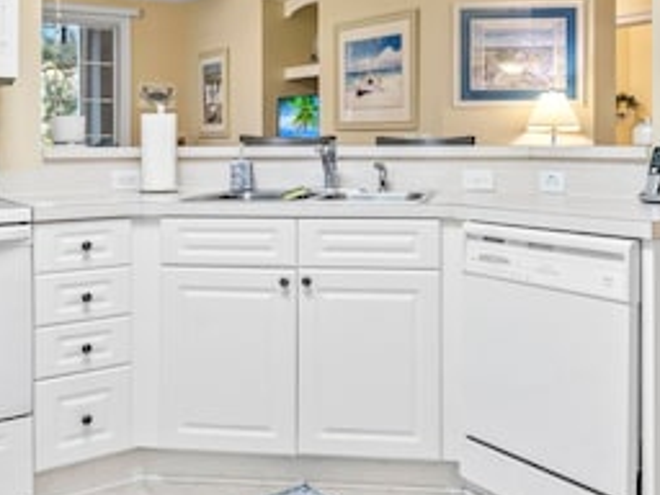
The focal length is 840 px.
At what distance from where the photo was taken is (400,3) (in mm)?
5670

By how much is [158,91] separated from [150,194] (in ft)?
1.31

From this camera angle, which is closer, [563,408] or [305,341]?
[563,408]

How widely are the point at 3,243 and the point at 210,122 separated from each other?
19.7 ft

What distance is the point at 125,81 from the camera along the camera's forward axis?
342 inches

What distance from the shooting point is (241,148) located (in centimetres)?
326

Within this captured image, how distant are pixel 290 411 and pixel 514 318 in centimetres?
83

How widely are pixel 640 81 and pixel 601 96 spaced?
2.73 m

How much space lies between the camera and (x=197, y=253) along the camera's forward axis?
2.79 meters

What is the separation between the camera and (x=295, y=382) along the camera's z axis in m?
2.77

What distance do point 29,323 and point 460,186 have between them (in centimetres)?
152

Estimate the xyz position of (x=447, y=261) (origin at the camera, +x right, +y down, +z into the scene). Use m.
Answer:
(0.37, 0.04, 2.62)

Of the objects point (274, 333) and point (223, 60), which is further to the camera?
point (223, 60)

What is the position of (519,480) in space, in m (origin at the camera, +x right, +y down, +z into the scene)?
(0.54, 0.65, 2.40)

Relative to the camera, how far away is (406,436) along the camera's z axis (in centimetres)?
272

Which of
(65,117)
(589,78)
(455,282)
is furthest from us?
(589,78)

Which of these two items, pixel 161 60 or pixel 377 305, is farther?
pixel 161 60

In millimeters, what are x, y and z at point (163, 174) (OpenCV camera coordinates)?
(-597, -277, 3105)

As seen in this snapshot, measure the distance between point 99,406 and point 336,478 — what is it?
2.60 ft

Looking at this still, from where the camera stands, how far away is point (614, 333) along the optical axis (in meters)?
2.05

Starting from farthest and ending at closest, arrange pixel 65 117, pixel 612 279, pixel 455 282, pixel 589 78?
1. pixel 589 78
2. pixel 65 117
3. pixel 455 282
4. pixel 612 279

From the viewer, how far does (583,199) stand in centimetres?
272

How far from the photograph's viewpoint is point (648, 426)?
2033 millimetres
